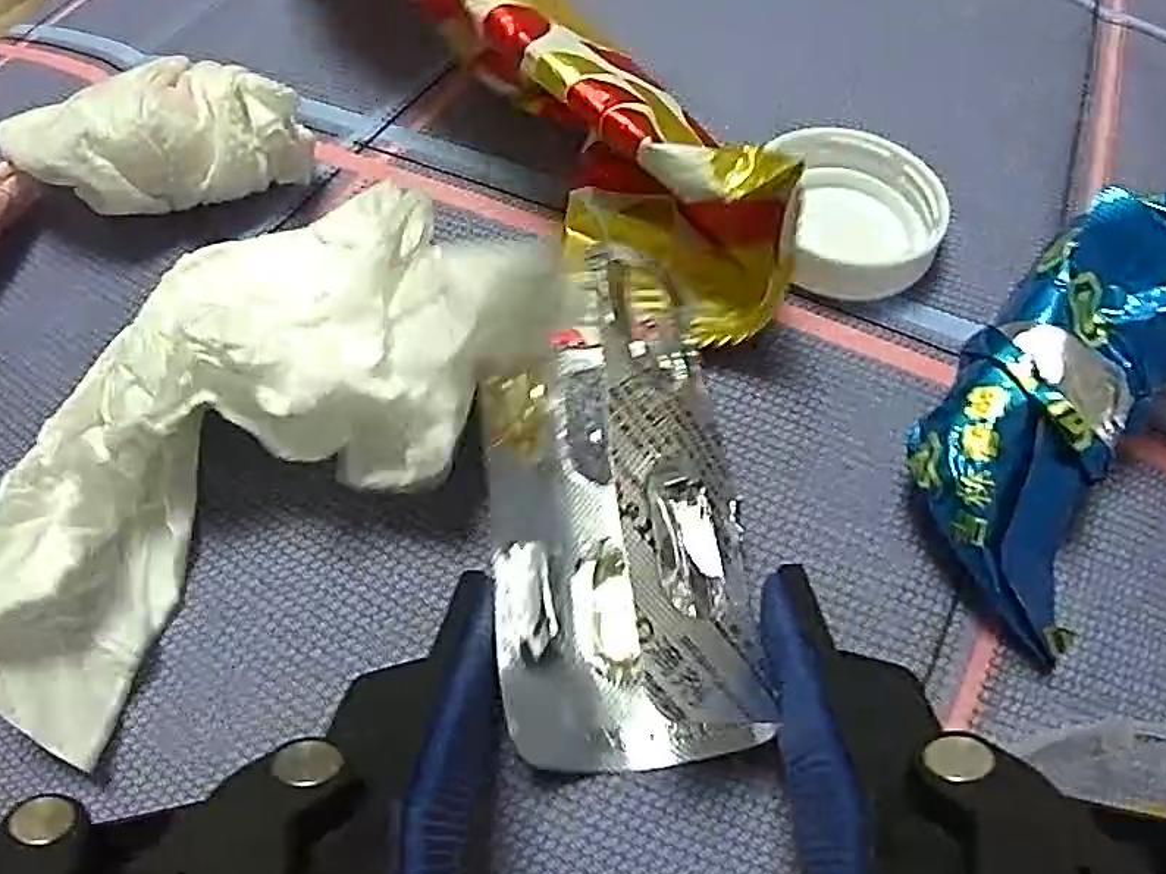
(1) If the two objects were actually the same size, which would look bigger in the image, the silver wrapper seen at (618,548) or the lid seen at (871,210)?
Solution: The silver wrapper.
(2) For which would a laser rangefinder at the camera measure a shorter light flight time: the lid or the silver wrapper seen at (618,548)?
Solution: The silver wrapper.
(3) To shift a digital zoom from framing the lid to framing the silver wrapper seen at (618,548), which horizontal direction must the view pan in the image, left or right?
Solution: Left.
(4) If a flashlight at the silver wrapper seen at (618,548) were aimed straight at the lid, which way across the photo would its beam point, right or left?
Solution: Right.
